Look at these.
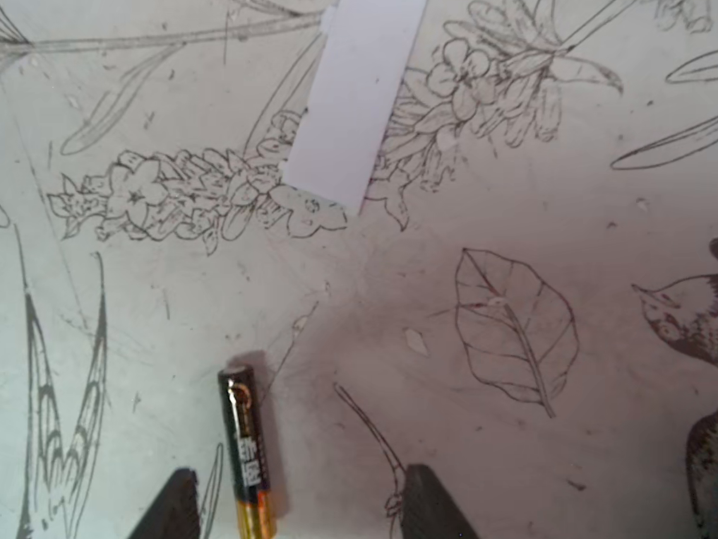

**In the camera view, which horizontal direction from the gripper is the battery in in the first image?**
left

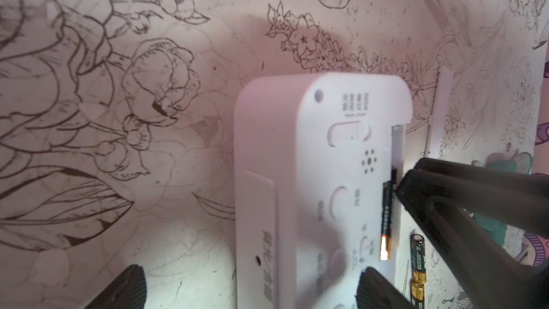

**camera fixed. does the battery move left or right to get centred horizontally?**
left

